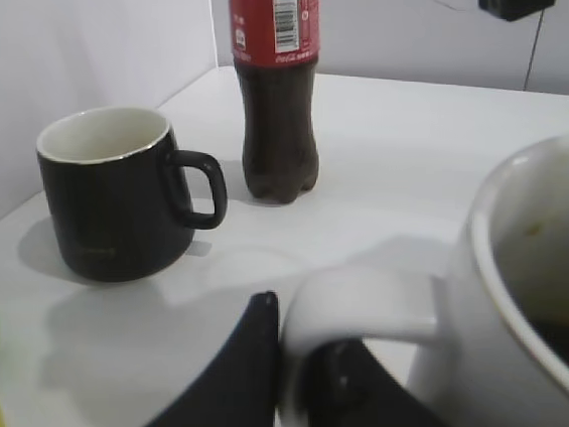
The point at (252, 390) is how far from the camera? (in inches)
3.1 in
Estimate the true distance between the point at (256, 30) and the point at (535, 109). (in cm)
35.8 cm
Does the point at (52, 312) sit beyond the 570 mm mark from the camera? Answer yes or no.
no
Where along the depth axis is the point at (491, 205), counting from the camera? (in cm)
9.3 cm
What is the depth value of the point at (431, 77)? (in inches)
25.0 in
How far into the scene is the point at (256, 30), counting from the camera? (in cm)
31.7 cm
